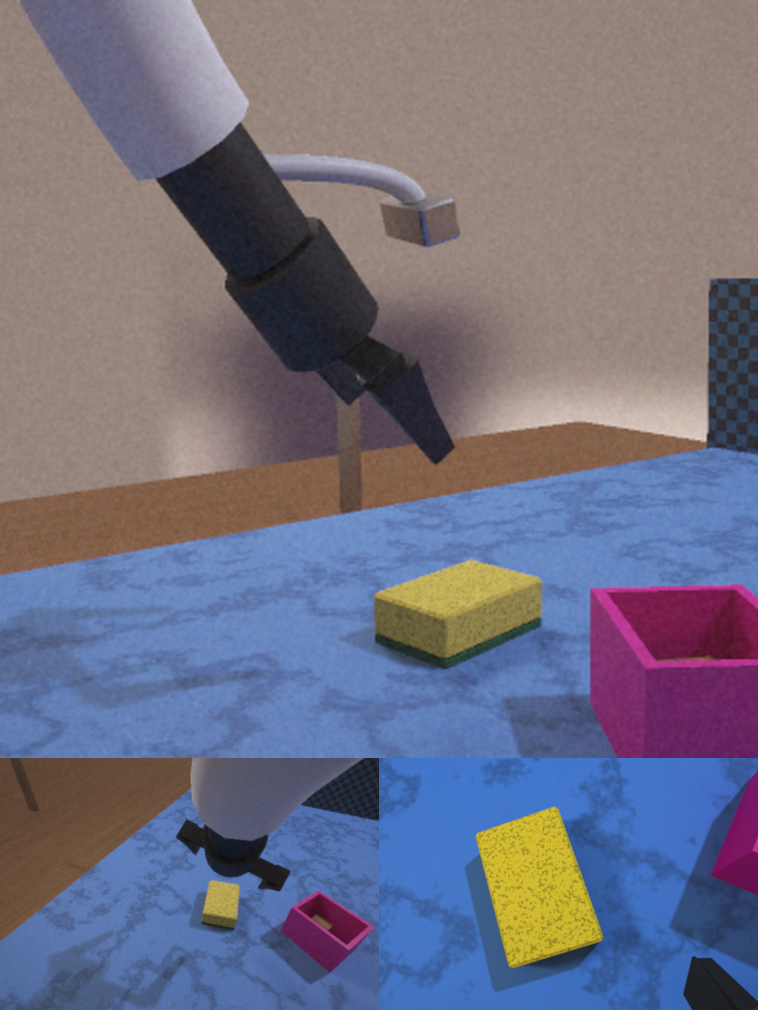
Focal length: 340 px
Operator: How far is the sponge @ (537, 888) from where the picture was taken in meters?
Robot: 0.233
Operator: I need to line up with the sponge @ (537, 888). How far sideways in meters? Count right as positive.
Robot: +0.012
